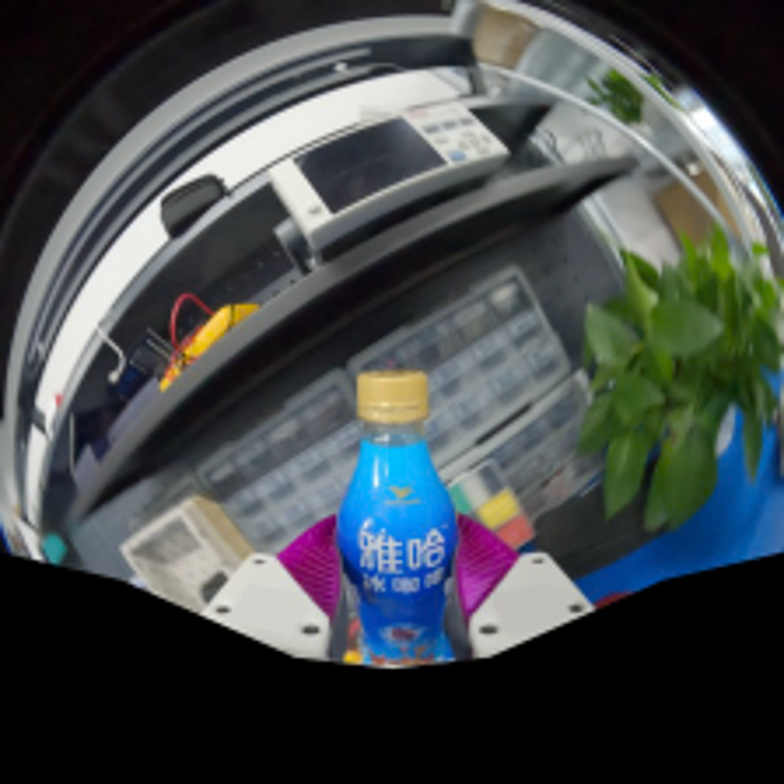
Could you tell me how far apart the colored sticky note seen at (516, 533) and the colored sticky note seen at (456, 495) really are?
10cm.
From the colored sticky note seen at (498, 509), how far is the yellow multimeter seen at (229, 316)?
39cm.
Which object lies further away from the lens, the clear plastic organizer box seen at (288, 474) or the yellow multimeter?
The clear plastic organizer box.
